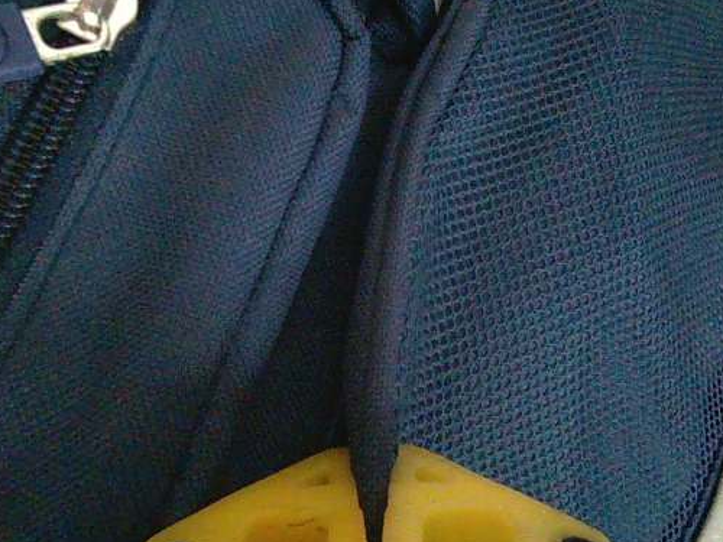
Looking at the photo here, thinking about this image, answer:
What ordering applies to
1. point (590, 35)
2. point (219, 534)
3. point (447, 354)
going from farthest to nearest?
1. point (590, 35)
2. point (447, 354)
3. point (219, 534)

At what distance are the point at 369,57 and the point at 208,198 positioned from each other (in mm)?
43

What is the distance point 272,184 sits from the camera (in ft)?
0.31

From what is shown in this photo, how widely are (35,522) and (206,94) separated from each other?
0.07 m

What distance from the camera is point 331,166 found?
3.94 inches

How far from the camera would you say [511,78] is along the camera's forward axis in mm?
105

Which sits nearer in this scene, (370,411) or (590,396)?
(370,411)

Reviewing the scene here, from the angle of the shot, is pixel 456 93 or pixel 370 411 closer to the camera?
pixel 370 411

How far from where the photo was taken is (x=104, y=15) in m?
0.09

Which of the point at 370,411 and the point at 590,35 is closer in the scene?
the point at 370,411

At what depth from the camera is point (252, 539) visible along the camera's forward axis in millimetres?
68

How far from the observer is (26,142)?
8.4 cm

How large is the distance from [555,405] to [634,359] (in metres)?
0.02

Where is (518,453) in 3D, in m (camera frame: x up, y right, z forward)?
(-0.030, 0.025, 0.091)

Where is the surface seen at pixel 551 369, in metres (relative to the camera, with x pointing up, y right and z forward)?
(-0.017, 0.033, 0.096)

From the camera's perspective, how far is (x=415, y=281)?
91mm

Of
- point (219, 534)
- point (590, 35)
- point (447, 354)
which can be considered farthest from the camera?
point (590, 35)

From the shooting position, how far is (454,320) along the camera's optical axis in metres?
0.09

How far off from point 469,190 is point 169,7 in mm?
60

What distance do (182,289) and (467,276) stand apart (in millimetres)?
46

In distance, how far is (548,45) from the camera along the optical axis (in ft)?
0.36

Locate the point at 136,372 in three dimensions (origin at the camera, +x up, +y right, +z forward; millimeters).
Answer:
(-15, -34, 84)
